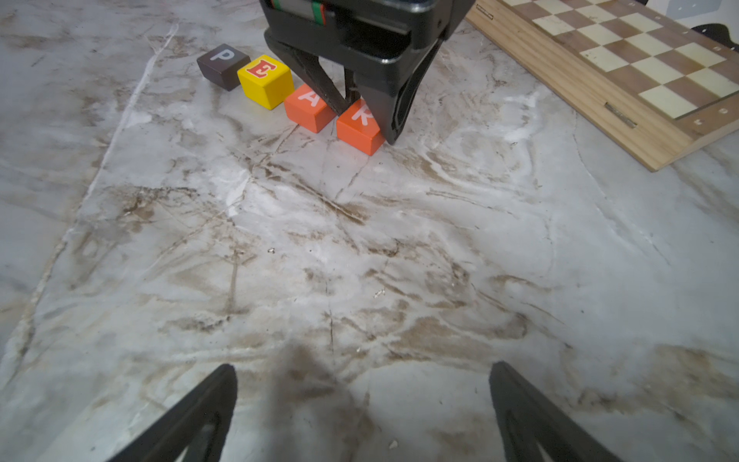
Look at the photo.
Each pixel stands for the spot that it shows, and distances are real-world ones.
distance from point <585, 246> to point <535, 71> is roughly 16 centimeters
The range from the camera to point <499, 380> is 9 centimeters.
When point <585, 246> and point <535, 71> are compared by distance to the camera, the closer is point <585, 246>.
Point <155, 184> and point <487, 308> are 21 centimeters apart.
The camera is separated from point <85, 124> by 19 centimeters.
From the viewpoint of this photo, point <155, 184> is 17 centimeters away.
